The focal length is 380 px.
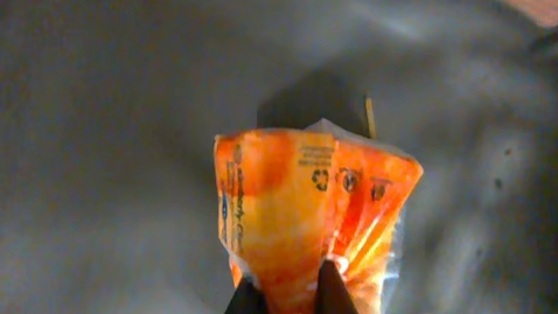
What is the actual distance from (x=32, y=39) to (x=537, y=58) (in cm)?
13.7

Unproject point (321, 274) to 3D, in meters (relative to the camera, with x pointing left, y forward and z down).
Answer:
(-0.009, 0.082, 0.025)

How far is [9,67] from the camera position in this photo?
3.93 inches

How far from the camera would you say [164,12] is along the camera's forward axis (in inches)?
3.97

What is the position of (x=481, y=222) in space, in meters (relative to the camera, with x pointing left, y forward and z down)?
(-0.064, 0.117, 0.021)

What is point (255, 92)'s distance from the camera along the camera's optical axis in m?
0.106

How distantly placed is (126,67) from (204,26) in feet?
0.077

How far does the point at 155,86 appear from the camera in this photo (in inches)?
4.07

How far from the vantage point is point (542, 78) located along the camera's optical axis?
0.347 feet

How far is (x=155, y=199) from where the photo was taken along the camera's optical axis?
10.8cm

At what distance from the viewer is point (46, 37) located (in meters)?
0.100

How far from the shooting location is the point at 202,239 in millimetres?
110

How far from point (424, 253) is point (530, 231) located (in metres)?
0.033

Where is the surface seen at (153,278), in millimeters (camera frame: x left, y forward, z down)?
(36, 111, 35)

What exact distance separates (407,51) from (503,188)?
53mm

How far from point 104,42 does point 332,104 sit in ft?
0.208

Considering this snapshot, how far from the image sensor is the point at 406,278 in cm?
11.8

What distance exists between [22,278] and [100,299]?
0.021 metres
